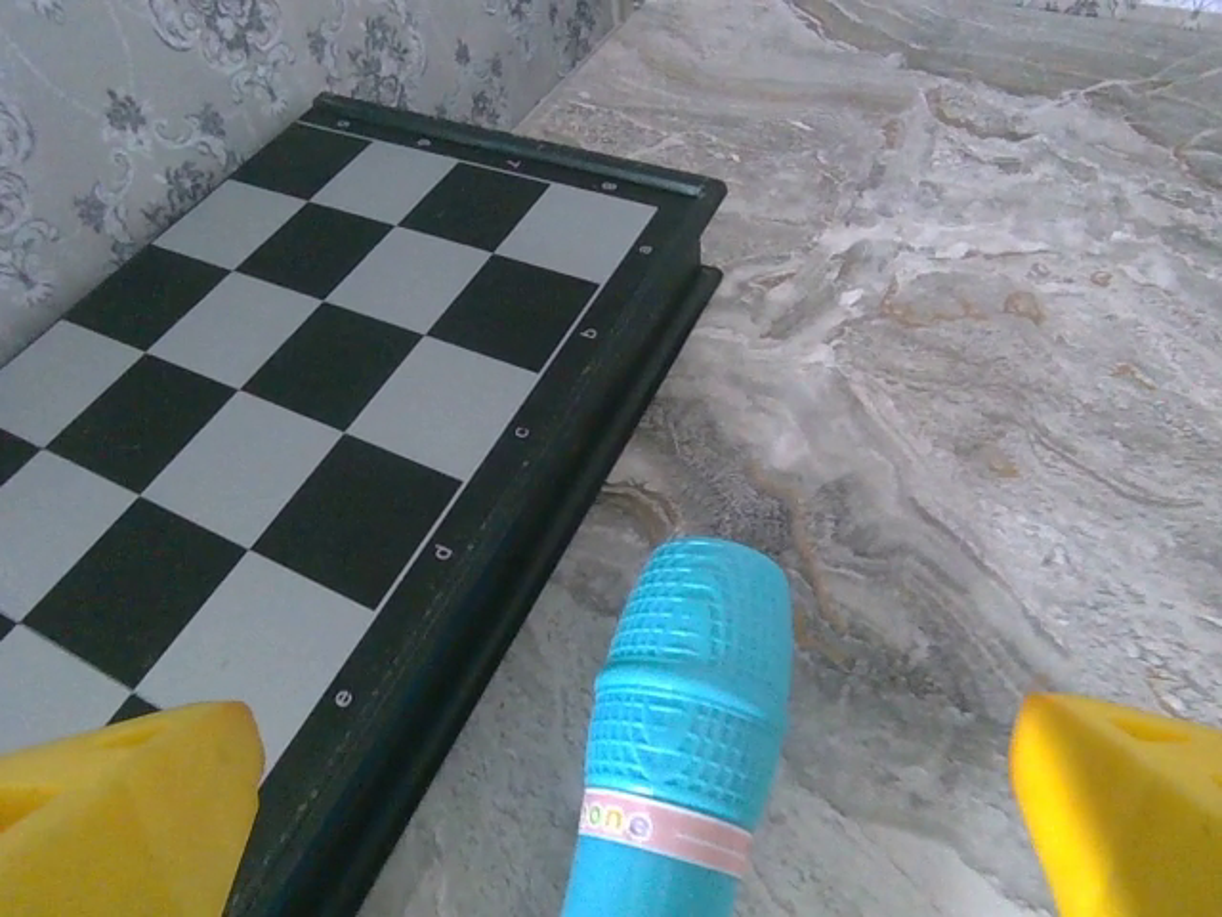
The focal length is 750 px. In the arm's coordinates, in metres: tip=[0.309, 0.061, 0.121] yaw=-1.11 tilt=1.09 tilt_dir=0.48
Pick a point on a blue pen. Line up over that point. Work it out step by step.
Blue pen: pixel (688, 734)
Going straight down, the gripper lands at: (645, 842)
Gap right in the picture ≈ 0.009 m
Gap up in the picture ≈ 0.019 m
Picture right, in the arm's axes = (cos(yaw), sin(yaw)) = (cos(-1.11), sin(-1.11)) = (0.445, -0.896)
Picture up, in the arm's axes = (-sin(yaw), cos(yaw)) = (0.896, 0.445)
Move = gap right × picture right + gap up × picture up = 0.009 × (0.445, -0.896) + 0.019 × (0.896, 0.445) = (0.021, 0.000) m
New position = tip + move = (0.309, 0.061) + (0.021, 0.000) = (0.330, 0.061) m
Length of the move = √(0.021² + 0.000²) = 0.021 m
Lined up before moving (within 0.02 m)? 0.021 ≥ 0.02, so no
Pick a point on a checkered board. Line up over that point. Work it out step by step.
Checkered board: pixel (289, 423)
Going straight down, the gripper lands at: (645, 842)
Gap right in the picture ≈ -0.099 m
Gap up in the picture ≈ 0.106 m
Picture right, in the arm's axes = (cos(yaw), sin(yaw)) = (cos(-1.11), sin(-1.11)) = (0.445, -0.896)
Picture up, in the arm's axes = (-sin(yaw), cos(yaw)) = (0.896, 0.445)
Move = gap right × picture right + gap up × picture up = -0.099 × (0.445, -0.896) + 0.106 × (0.896, 0.445) = (0.051, 0.136) m
New position = tip + move = (0.309, 0.061) + (0.051, 0.136) = (0.360, 0.197) m
Length of the move = √(0.051² + 0.136²) = 0.145 m
Lined up before moving (within 0.02 m)? 0.145 ≥ 0.02, so no
